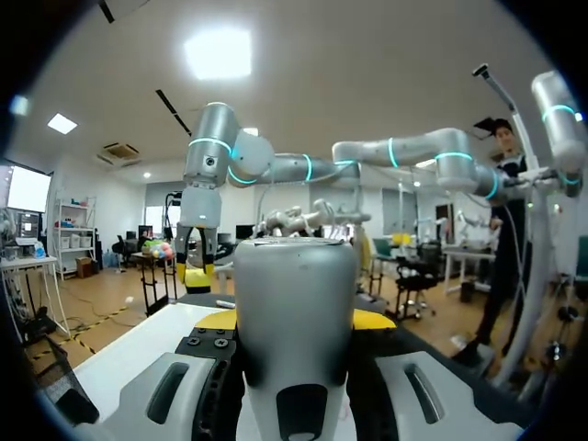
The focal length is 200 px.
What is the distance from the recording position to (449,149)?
38.7 cm

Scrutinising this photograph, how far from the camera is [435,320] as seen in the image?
170.0 centimetres

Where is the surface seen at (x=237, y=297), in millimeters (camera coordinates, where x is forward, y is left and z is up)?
(74, 25, -29)

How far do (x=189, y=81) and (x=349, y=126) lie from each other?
233.2cm

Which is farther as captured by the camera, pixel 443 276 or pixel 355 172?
pixel 443 276

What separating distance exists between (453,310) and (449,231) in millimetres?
3138

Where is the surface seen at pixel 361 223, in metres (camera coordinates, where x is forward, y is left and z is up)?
(2.005, -0.672, 0.036)

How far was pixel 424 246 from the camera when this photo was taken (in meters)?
2.55

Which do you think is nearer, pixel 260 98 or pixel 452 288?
pixel 260 98

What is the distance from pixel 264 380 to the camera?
0.211ft

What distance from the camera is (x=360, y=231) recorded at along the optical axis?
81.36 inches

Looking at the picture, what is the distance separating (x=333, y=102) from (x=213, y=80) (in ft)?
4.88

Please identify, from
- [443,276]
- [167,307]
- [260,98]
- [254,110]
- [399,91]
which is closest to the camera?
[167,307]

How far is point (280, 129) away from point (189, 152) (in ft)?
9.40

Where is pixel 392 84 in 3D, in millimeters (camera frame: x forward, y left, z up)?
(1561, -1063, 1616)

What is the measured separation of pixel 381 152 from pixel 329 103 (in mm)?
2071

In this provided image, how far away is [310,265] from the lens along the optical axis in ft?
0.21

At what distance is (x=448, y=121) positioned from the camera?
196.1cm

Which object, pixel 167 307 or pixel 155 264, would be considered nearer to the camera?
pixel 167 307

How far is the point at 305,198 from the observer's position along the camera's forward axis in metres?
4.77

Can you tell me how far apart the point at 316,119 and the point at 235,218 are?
3065mm

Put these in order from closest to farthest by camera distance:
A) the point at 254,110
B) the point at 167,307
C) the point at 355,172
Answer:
the point at 167,307, the point at 355,172, the point at 254,110

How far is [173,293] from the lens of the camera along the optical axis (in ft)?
7.75
